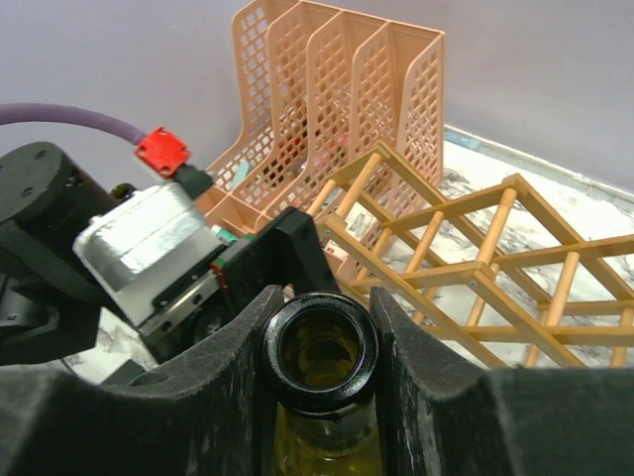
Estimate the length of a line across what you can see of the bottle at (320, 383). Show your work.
Actual size: about 2.4 cm
Edges: (270, 386), (371, 382)
Size in pixels = sqrt((371 - 270)^2 + (386 - 382)^2) = 101 px
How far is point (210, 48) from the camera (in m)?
0.78
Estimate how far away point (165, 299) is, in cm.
20.8
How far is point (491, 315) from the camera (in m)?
0.59
